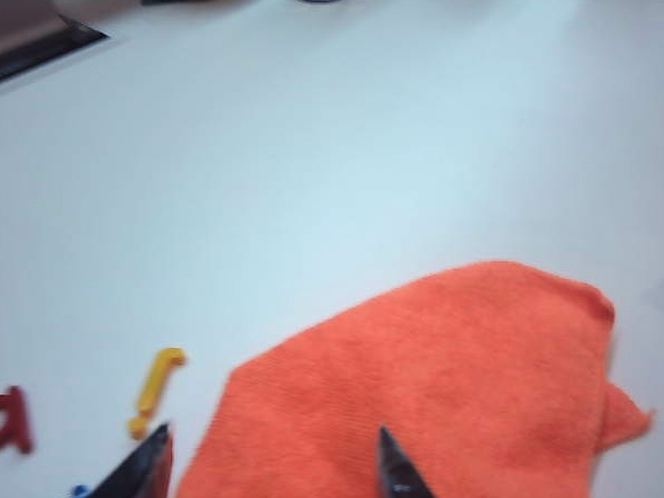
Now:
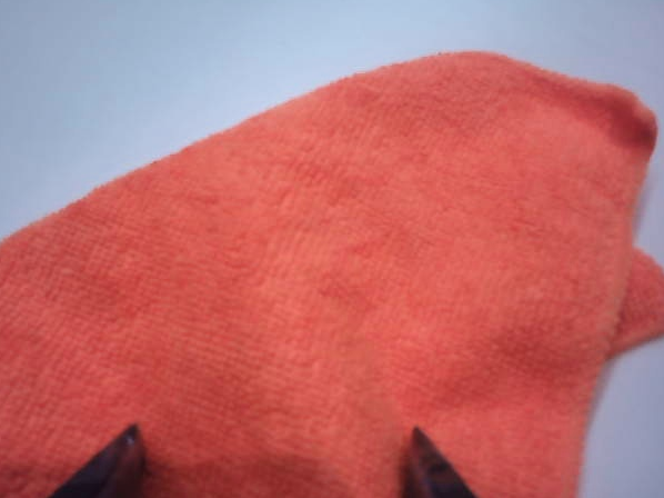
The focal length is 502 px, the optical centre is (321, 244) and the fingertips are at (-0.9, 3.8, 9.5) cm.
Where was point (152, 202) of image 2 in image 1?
[322, 345]
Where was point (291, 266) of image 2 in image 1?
[408, 380]
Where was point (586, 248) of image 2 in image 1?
[580, 379]
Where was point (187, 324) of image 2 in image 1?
[349, 413]
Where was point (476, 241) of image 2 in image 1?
[516, 372]
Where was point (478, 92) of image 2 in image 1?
[505, 284]
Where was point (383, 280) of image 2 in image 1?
[463, 391]
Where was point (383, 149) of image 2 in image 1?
[452, 318]
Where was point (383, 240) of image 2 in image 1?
[460, 369]
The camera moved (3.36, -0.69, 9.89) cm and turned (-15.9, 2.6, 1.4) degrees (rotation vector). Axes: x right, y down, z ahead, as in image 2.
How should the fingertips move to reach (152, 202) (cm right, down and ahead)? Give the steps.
Match in image 1: (322, 345)
Lens distortion: small
Corrected for the turn = (322, 345) rotated by (15.9, -2.6, -1.4) degrees = (300, 205)
Parallax in x = 300 - 152 = 148 px
Pixels from centre = 300 - 321 = -21 px
Depth = (focal length · move right - pixels from centre · move ahead) / parallax = (502 · 3.36 - (-21) · 9.89) / 148 = (1686.72 - (-207.69)) / 148 = 1894.41 / 148 = 12.8 cm
Right of the camera = (x - centre x) · depth / focal length = (152 - 321) · 12.8 / 502 = -4.3 cm
Down from the camera = (y - centre y) · depth / focal length = (202 - 244) · 12.8 / 502 = -1.1 cm
From the fingertips = (right, down, depth) - fingertips = (-4.3, -1.1, 12.8) - (-0.9, 3.8, 9.5) = (-3.4, -4.9, 3.3) cm
Would closing now pinch that exact spot? no
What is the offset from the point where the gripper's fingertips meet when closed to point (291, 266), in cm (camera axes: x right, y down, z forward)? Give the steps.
Match in image 1: (408, 380)
Lens distortion: small
Corrected for the turn = (408, 380) rotated by (15.9, -2.6, -1.4) degrees = (384, 235)
Parallax in x = 384 - 291 = 93 px
Pixels from centre = 384 - 321 = 63 px
Depth = (focal length · move right - pixels from centre · move ahead) / parallax = (502 · 3.36 - 63 · 9.89) / 93 = (1686.72 - 623.07) / 93 = 1063.65 / 93 = 11.4 cm
Right of the camera = (x - centre x) · depth / focal length = (291 - 321) · 11.4 / 502 = -0.7 cm
Down from the camera = (y - centre y) · depth / focal length = (266 - 244) · 11.4 / 502 = 0.5 cm
From the fingertips = (right, down, depth) - fingertips = (-0.7, 0.5, 11.4) - (-0.9, 3.8, 9.5) = (0.2, -3.3, 1.9) cm
Would closing now pinch that exact spot? no
